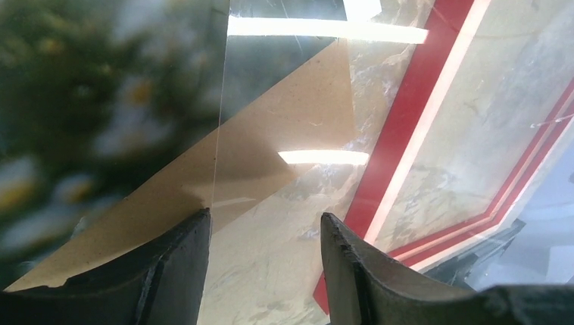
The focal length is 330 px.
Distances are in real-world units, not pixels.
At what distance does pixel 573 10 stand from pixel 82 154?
37.2cm

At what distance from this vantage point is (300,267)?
23.4 cm

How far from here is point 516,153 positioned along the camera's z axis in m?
0.39

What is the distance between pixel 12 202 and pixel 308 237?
161 mm

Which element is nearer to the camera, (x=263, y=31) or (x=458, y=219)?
(x=263, y=31)

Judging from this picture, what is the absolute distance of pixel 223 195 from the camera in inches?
5.97

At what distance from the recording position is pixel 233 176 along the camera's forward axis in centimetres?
14.8

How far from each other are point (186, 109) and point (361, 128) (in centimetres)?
10.8

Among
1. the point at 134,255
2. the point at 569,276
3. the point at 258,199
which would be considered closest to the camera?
the point at 134,255

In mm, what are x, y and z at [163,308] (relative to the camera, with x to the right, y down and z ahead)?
(-33, 39, 85)

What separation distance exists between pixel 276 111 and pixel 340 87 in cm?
3.9

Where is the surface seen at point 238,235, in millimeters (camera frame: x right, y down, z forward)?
(-27, 40, 176)

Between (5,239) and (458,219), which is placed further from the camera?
(458,219)

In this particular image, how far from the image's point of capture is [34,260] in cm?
11.3

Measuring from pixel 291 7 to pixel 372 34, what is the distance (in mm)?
54

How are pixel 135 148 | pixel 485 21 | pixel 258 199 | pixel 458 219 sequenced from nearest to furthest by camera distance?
pixel 135 148 → pixel 258 199 → pixel 485 21 → pixel 458 219

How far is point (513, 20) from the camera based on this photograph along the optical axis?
0.740 ft

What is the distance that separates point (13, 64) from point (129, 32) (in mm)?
30

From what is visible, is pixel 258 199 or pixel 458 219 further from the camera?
pixel 458 219

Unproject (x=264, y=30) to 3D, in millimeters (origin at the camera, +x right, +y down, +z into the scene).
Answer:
(-8, -48, 119)

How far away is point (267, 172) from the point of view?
16.1cm

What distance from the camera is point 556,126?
42.9 cm

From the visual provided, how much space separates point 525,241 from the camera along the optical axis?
0.67 meters
